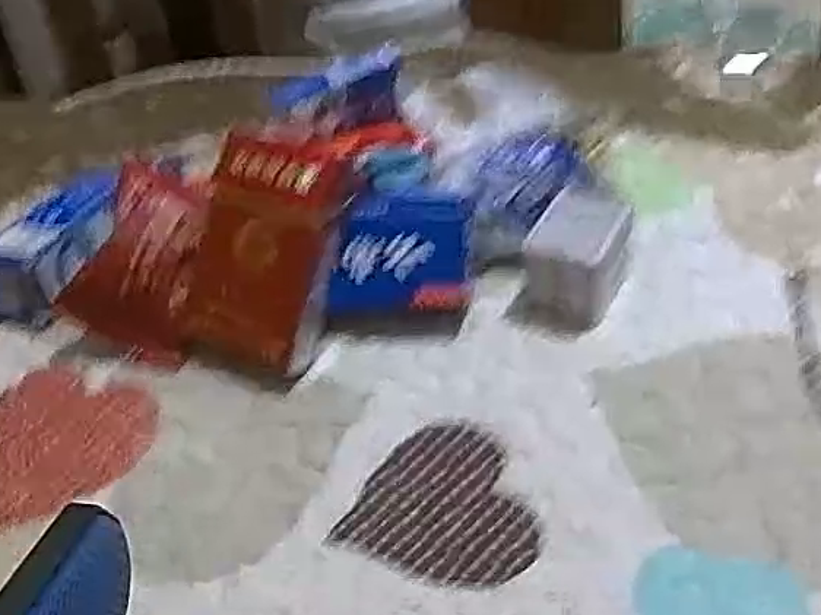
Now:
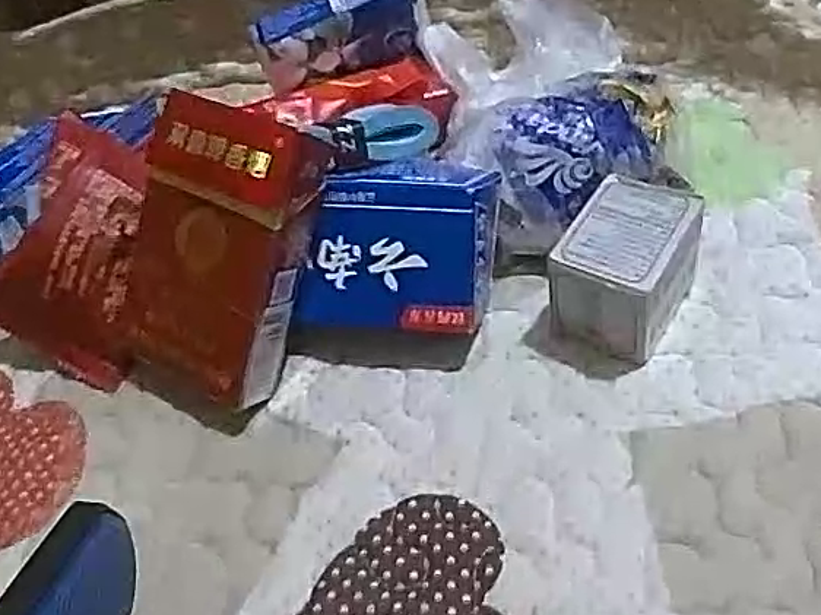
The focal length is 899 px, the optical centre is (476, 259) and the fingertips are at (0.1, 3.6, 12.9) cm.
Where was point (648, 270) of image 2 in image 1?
[597, 248]
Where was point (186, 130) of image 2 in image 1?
[243, 161]
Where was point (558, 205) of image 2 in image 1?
[521, 218]
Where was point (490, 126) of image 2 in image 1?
[466, 162]
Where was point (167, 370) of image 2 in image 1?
[224, 350]
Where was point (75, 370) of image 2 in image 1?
[142, 358]
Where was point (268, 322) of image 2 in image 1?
[309, 306]
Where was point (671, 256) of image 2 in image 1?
[612, 241]
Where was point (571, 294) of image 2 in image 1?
[540, 274]
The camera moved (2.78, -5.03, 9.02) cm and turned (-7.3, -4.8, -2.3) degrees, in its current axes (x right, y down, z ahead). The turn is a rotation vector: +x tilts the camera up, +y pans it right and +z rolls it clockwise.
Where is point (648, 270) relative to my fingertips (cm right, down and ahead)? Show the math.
Match in image 1: (597, 248)
Lens distortion: small
With the camera's turn undone = (597, 248) rotated by (7.3, 4.8, 2.3) degrees = (679, 138)
Parallax in y = 138 − 270 = -132 px
Pixels from centre = 138 − 259 = -121 px
Depth = (focal length × move down − pixels from centre × move ahead) / parallax = (899 × (-5.03) − (-121) × 9.02) / (-132) = (-4521.97 − (-1091.42)) / (-132) = -3430.55 / (-132) = 26.0 cm
Right of the camera = (x − centre x) × depth / focal length = (648 − 476) × 26.0 / 899 = 5.0 cm
Down from the camera = (y − centre y) × depth / focal length = (270 − 259) × 26.0 / 899 = 0.3 cm
From the fingertips = (right, down, depth) − fingertips = (5.0, 0.3, 26.0) − (0.1, 3.6, 12.9) = (4.9, -3.3, 13.1) cm
Between the fingers? no
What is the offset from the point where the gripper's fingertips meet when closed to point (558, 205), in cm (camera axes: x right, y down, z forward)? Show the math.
Match in image 1: (521, 218)
Lens distortion: small
With the camera's turn undone = (521, 218) rotated by (7.3, 4.8, 2.3) degrees = (602, 105)
Parallax in y = 105 − 205 = -100 px
Pixels from centre = 105 − 259 = -154 px
Depth = (focal length × move down − pixels from centre × move ahead) / parallax = (899 × (-5.03) − (-154) × 9.02) / (-100) = (-4521.97 − (-1389.08)) / (-100) = -3132.89 / (-100) = 31.3 cm
Right of the camera = (x − centre x) × depth / focal length = (558 − 476) × 31.3 / 899 = 2.9 cm
Down from the camera = (y − centre y) × depth / focal length = (205 − 259) × 31.3 / 899 = -1.9 cm
From the fingertips = (right, down, depth) − fingertips = (2.9, -1.9, 31.3) − (0.1, 3.6, 12.9) = (2.8, -5.5, 18.4) cm
Between the fingers? no
